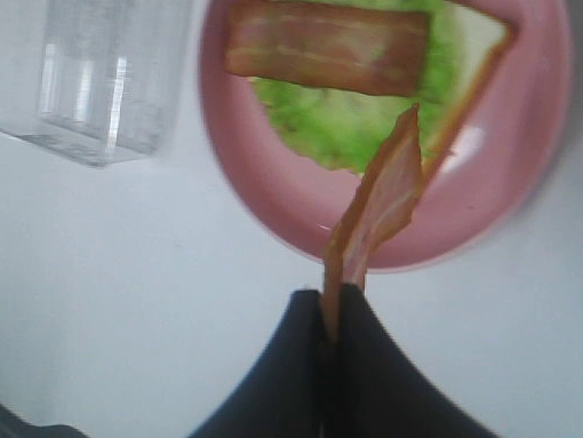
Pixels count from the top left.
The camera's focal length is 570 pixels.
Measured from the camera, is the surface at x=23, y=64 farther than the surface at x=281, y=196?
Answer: yes
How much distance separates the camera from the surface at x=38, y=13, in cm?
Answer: 45
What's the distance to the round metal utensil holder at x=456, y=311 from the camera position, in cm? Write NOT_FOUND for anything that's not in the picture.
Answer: NOT_FOUND
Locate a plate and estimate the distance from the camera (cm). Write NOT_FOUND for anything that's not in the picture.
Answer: x=521, y=172, 26cm
